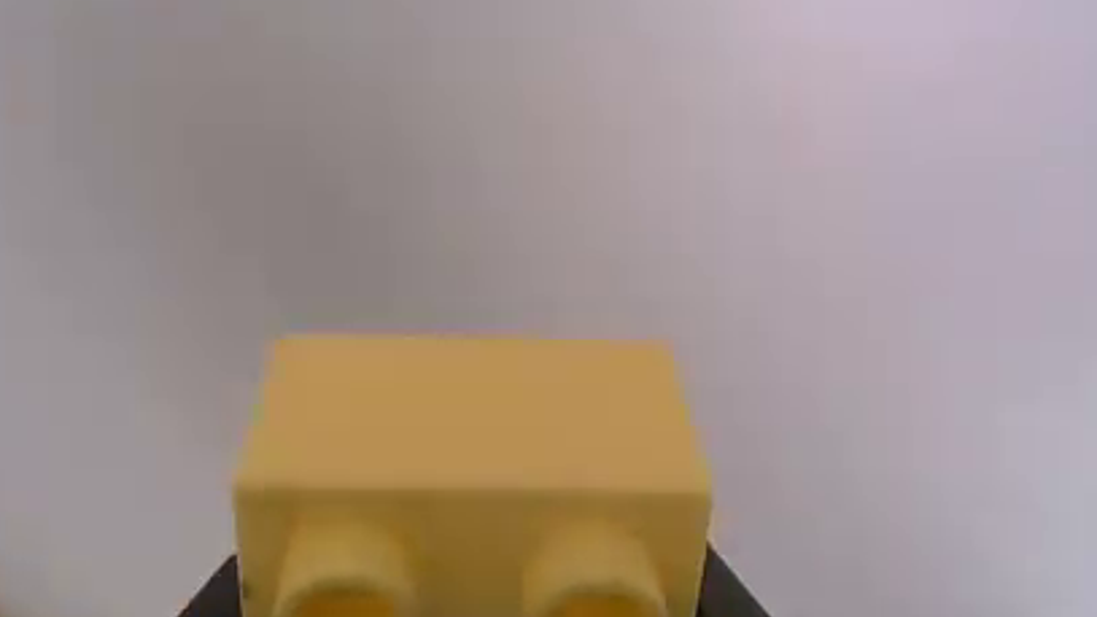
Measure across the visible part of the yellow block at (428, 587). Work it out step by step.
Physical span ≈ 3.3 cm
Edges: (243, 587), (696, 587)
Span in the image = 696 - 243 = 453 px
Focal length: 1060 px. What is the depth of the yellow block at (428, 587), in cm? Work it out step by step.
Depth = focal length · physical span / span in the image = 1060 · 3.3 / 453 = 7.7 cm
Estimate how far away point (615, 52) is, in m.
0.165
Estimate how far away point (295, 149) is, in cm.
17.7
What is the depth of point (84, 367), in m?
0.197
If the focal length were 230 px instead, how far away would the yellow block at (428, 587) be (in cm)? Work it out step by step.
Depth = focal length · physical span / span in the image = 230 · 3.3 / 453 = 1.7 cm
